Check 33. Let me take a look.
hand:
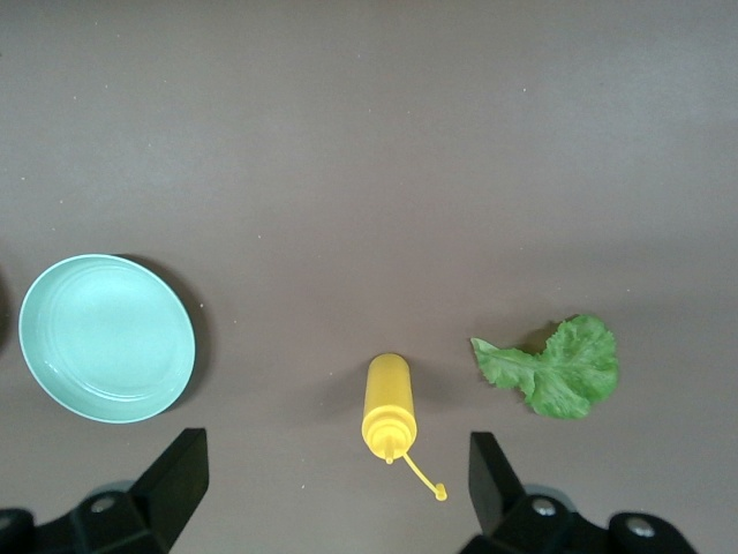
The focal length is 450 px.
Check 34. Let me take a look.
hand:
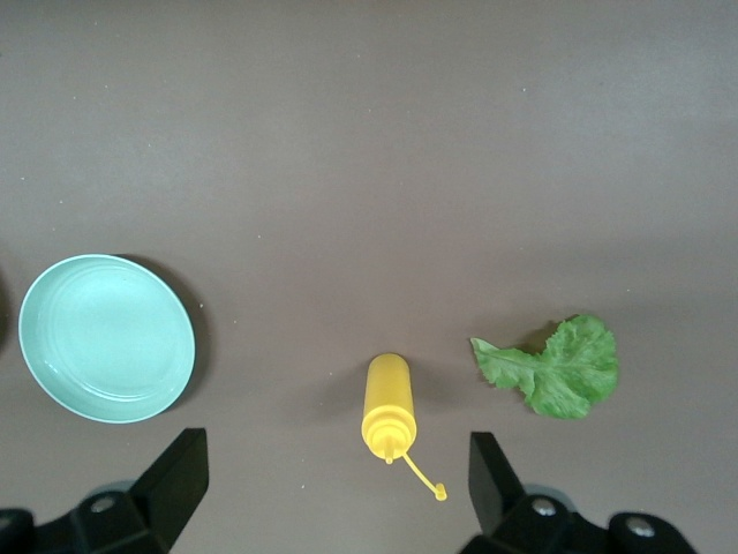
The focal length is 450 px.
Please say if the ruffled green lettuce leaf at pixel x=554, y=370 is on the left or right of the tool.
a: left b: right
b
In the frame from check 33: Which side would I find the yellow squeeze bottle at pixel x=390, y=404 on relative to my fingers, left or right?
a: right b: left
a
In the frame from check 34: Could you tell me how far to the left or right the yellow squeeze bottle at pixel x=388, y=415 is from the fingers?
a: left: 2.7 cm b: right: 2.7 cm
b
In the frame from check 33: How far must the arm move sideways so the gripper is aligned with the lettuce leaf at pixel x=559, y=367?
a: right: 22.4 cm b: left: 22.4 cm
a
